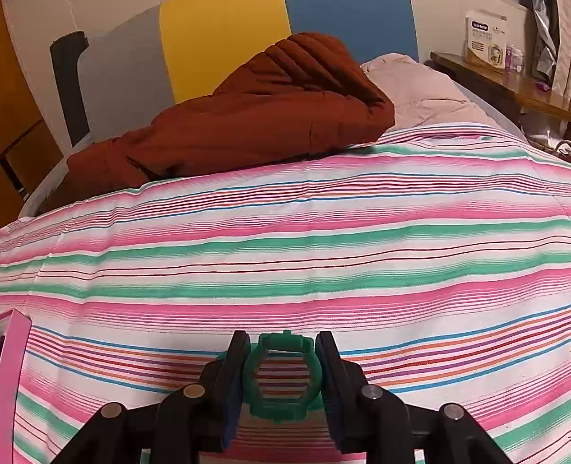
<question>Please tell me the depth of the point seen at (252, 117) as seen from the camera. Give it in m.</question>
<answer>0.306 meters.</answer>
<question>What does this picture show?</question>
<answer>It shows a black gripper with a green ring-shaped object over a bed with a striped sheet and a rust-brown padded item on it.</answer>
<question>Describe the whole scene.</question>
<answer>A bed covered with a striped sheet in white, pink, green and blue fills most of the view, with a rust-brown padded item lying near the headboard. The headboard has grey, yellow and blue sections, and a wooden surface with small items stands at the upper right. At the bottom, black gripper fingers are around a green ring-shaped object.</answer>
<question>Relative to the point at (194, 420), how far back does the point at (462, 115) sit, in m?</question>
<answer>0.311 meters.</answer>
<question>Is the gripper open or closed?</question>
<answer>Partly open, around a green object</answer>
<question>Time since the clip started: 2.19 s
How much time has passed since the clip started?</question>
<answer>2.19 s</answer>
